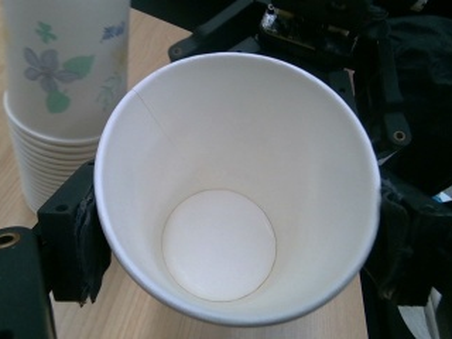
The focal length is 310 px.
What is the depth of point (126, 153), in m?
0.090
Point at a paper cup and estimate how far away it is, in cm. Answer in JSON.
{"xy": [238, 178], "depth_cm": 13.5}
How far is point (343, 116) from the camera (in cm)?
8.5
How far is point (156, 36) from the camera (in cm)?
45.7
